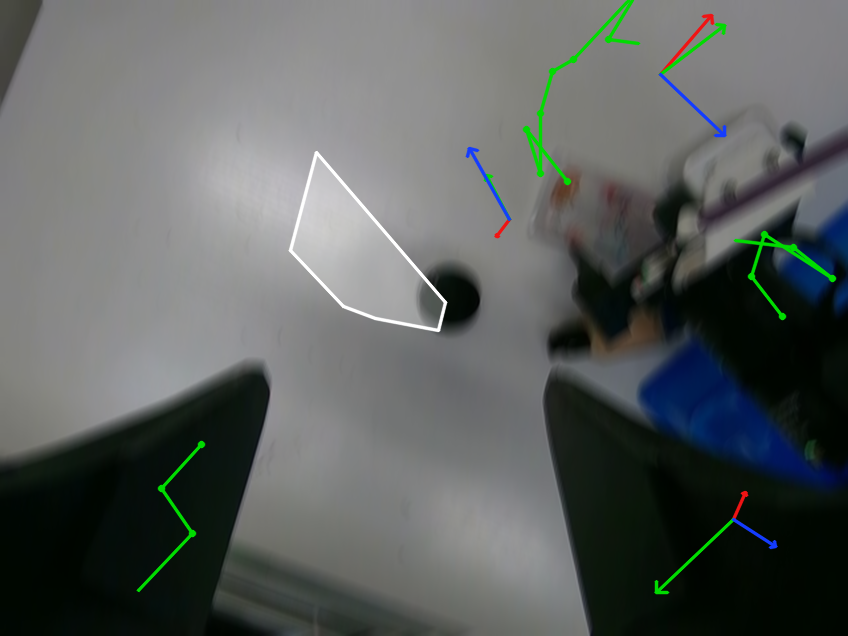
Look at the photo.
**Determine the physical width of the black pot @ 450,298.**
around 1.8 inches

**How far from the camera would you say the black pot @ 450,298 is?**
around 14.9 inches

